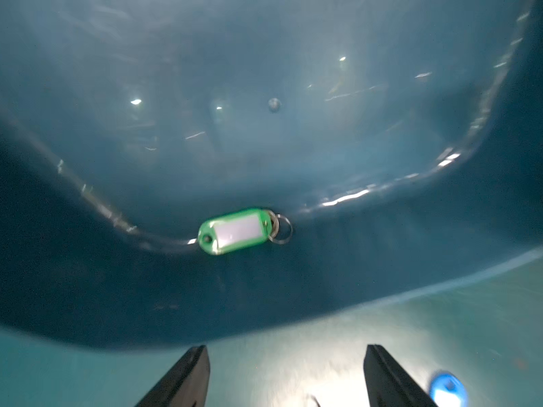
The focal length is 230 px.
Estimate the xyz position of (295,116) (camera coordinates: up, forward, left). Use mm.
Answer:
(43, 122, -13)

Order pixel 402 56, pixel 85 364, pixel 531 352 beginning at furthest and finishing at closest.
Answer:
1. pixel 85 364
2. pixel 531 352
3. pixel 402 56

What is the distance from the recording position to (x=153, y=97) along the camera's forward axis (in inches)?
4.56

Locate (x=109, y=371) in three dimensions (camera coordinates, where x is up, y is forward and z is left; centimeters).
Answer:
(-11.6, 17.1, 11.8)

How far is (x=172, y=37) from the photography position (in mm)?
105

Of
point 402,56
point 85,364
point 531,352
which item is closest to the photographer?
point 402,56

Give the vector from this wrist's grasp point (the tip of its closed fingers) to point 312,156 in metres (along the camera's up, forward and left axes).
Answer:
(0.080, 0.041, -0.017)

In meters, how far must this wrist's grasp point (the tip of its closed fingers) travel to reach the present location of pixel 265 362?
0.08

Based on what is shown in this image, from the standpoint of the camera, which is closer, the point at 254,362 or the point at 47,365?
the point at 254,362

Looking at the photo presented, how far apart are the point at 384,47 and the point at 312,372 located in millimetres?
186

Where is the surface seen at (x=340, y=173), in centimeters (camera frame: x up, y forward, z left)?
(1.7, 14.1, -4.4)

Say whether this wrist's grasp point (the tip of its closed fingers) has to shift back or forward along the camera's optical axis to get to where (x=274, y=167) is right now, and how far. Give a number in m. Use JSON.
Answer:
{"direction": "forward", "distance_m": 0.044}

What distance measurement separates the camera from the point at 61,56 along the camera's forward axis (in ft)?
0.35

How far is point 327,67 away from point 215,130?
0.209 ft

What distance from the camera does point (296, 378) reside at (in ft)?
0.50

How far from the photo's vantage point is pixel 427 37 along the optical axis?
10.5 cm

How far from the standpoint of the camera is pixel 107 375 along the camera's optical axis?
17.1cm

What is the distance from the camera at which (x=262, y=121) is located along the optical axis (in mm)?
123

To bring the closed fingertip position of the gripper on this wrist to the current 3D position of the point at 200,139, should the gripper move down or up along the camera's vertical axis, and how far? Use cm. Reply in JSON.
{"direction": "up", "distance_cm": 8.6}

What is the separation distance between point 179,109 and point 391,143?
0.12 m

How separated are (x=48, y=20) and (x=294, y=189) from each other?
127 mm

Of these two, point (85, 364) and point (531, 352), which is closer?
point (531, 352)

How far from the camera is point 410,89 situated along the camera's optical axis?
0.381 feet

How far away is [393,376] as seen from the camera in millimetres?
66

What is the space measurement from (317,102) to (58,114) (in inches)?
4.87

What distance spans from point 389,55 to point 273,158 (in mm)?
75

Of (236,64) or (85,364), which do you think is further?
(85,364)
